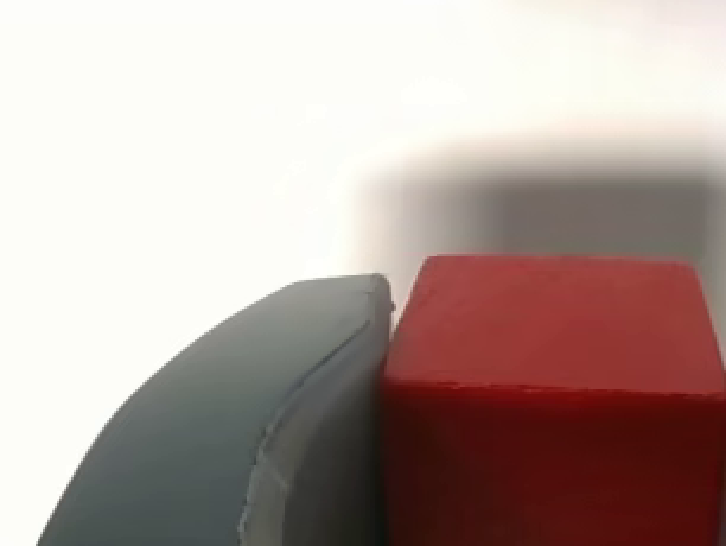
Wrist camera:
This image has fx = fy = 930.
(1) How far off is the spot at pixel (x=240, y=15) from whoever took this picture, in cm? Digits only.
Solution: 20.1
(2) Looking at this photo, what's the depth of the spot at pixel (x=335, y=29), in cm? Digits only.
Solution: 19.9
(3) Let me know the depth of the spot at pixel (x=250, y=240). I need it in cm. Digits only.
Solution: 21.9
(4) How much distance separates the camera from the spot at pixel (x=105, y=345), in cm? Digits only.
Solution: 23.6
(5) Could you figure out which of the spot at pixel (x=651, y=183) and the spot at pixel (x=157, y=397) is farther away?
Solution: spot at pixel (x=651, y=183)
